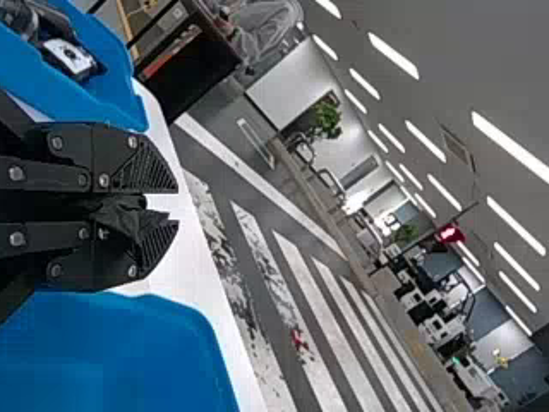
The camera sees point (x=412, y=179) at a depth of 7.56 meters.
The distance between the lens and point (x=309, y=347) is 2.73 meters.
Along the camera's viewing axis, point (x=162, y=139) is 0.81 meters out.
